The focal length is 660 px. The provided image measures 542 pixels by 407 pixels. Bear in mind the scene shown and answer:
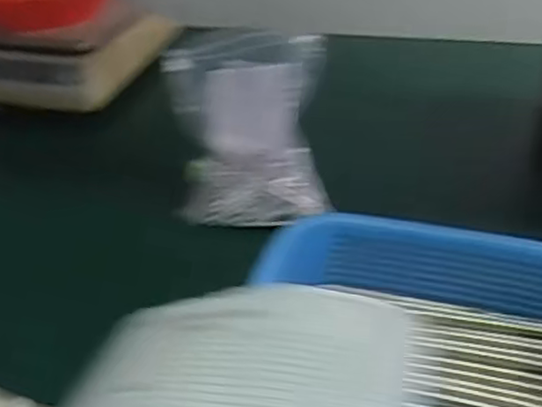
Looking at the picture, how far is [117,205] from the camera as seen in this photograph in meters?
1.112

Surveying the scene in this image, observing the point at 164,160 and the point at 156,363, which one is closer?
the point at 156,363

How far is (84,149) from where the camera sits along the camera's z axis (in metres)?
1.056

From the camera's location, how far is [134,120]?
42.48 inches

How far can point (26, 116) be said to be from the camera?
942 mm

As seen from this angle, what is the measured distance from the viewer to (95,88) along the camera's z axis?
87.8 centimetres

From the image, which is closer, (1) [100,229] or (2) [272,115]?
(2) [272,115]

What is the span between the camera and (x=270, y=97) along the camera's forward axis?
0.710 m

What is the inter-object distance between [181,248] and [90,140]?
0.250 meters

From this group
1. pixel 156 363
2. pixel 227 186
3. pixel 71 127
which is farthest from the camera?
pixel 71 127

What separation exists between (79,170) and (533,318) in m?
0.751

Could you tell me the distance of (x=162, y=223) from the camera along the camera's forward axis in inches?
45.13

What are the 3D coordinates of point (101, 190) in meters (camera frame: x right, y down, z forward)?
(-0.282, -0.021, 1.091)

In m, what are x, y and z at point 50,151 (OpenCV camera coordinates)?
(-0.347, -0.082, 1.028)

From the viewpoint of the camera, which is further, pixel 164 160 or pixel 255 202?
pixel 164 160

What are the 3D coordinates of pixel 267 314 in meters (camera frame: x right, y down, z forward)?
(-0.002, 0.056, 0.330)

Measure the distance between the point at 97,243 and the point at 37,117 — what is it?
0.256m

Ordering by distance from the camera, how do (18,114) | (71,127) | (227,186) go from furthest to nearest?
(71,127)
(18,114)
(227,186)

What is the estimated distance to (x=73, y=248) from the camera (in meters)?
1.091

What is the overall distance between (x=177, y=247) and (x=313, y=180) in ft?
1.724

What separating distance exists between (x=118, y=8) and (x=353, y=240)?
0.544 meters

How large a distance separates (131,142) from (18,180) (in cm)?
19.3

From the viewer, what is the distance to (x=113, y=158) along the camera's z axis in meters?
1.085
